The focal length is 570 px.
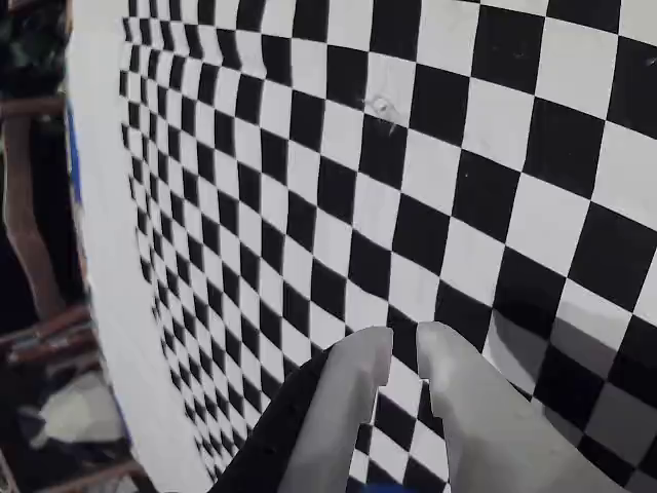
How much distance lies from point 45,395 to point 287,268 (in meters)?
1.493

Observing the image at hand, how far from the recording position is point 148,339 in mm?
454

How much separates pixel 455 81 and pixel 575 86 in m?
0.037

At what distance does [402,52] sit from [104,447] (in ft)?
5.130

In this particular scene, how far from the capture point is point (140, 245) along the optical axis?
404 millimetres

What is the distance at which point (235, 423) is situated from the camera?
34.0cm

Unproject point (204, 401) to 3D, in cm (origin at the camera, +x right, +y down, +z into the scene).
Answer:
(-11.9, 11.4, 37.8)

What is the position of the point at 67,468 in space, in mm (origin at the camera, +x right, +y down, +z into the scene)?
(-890, 667, 1290)

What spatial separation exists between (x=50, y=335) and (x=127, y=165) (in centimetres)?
51.2

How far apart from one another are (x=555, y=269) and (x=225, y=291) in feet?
0.661

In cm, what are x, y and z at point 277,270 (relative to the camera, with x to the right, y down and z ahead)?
(-4.0, 1.2, 24.2)

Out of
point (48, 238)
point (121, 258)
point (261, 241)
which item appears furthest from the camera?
point (48, 238)

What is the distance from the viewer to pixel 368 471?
23.3cm

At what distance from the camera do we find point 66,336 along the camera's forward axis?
3.992ft

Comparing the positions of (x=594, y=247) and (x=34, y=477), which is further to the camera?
(x=34, y=477)

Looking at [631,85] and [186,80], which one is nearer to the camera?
[631,85]

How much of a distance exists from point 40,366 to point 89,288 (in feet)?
3.256

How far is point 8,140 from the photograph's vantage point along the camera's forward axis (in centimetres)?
70.3

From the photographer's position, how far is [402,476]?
0.213m

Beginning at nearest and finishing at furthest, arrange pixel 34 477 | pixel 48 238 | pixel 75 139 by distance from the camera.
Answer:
pixel 75 139 < pixel 48 238 < pixel 34 477

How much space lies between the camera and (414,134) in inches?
6.38

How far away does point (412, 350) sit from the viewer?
18.7 centimetres

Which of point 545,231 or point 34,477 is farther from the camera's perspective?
point 34,477
